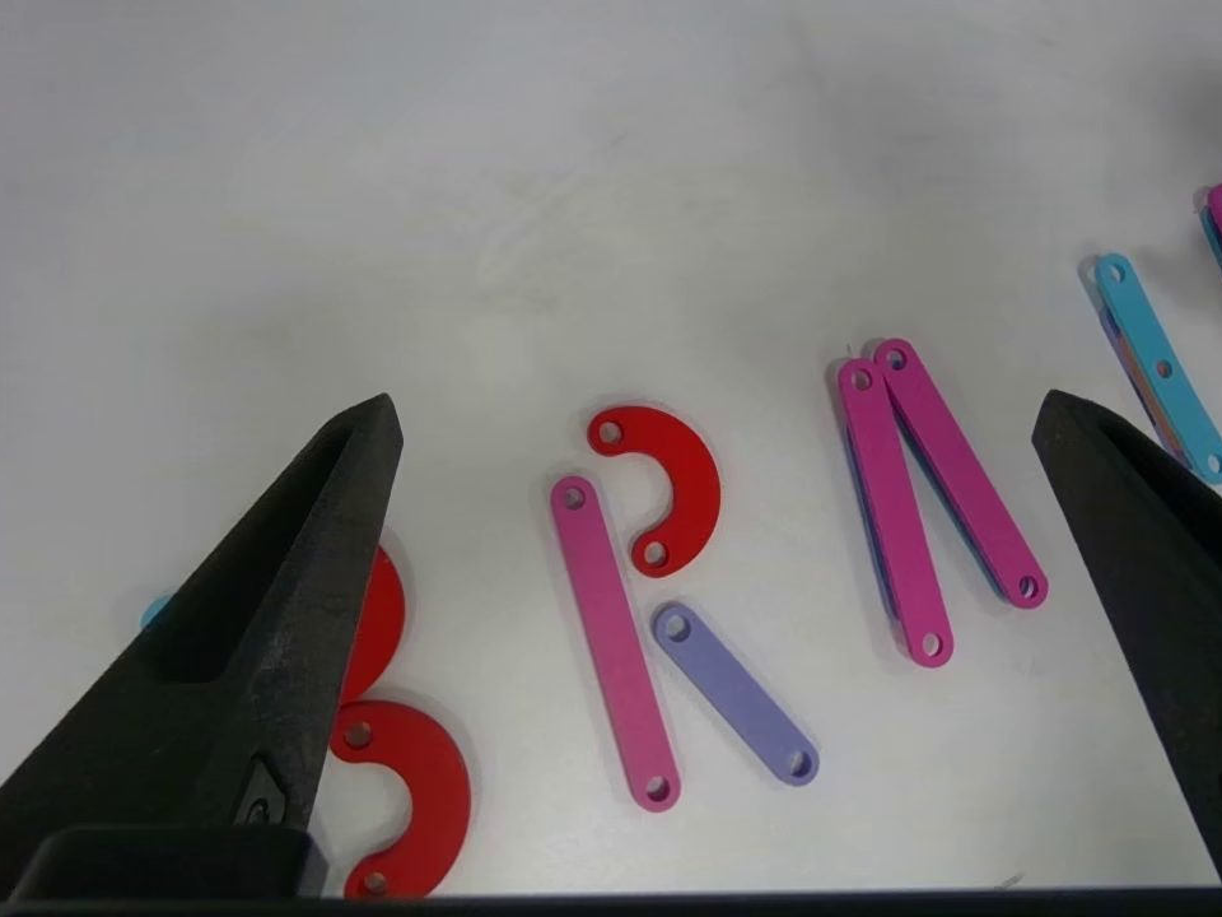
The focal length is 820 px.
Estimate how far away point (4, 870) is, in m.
0.061
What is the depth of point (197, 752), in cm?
6.9
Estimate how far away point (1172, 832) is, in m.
0.356
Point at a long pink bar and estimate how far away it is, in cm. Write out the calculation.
Position in the image: (868, 415)
Opposite edges: (852, 359), (933, 666)
Apparent size = sqrt((933 - 852)**2 + (666 - 359)**2) = 318 px
Physical size ~ 13.0 cm
Depth = focal length * physical size / apparent size = 820 * 13.0 / 318 = 33.5 cm
